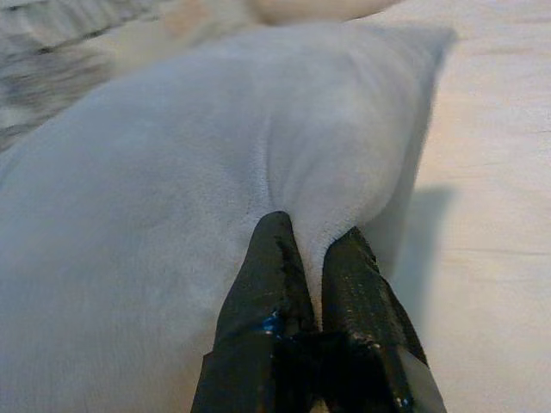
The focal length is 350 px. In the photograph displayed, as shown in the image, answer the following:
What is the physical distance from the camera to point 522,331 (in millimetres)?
240

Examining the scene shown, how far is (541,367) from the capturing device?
0.221 meters

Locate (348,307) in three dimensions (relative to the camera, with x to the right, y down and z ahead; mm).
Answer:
(13, 18, 62)

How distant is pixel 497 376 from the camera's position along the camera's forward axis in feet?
0.741

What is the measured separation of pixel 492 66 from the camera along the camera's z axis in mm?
561

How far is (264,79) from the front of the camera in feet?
0.434

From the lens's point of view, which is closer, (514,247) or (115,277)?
(115,277)

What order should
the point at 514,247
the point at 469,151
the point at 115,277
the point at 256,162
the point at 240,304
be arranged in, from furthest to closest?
the point at 469,151, the point at 514,247, the point at 256,162, the point at 115,277, the point at 240,304

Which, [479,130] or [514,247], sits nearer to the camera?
[514,247]

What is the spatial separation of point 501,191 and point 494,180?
0.76 inches

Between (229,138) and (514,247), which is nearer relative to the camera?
(229,138)

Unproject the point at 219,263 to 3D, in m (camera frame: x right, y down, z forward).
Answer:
(-0.015, 0.016, 0.097)

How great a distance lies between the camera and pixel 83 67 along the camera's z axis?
1.565ft

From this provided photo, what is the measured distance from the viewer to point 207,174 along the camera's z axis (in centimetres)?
11.5

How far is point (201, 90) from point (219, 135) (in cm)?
2.3

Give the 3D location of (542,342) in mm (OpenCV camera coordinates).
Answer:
(178, 90, 231)

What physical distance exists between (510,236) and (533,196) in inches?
2.30

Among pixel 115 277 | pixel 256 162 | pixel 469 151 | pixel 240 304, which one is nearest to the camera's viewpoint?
pixel 240 304

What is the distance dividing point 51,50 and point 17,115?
0.113m

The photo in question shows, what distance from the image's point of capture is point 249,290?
6.6 cm

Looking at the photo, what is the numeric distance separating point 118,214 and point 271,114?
0.060 m

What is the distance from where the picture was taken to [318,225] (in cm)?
7.6
